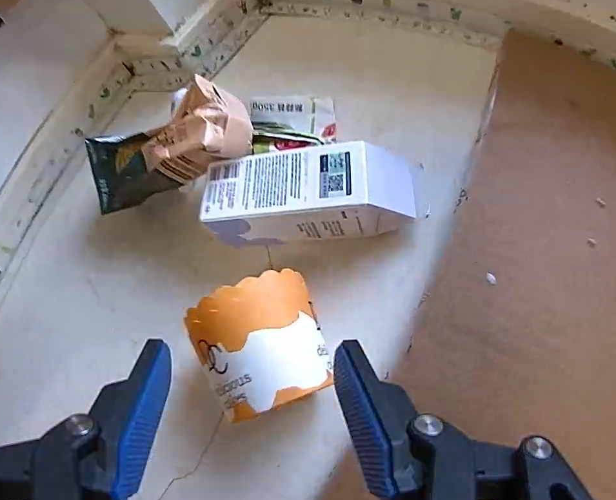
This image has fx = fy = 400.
[INFO] the spot at pixel column 66, row 244 camera distance (m): 0.273
[INFO] the spot at pixel column 275, row 389 depth estimate (m): 0.146
[INFO] the spot at pixel column 171, row 95 range from camera (m): 0.299
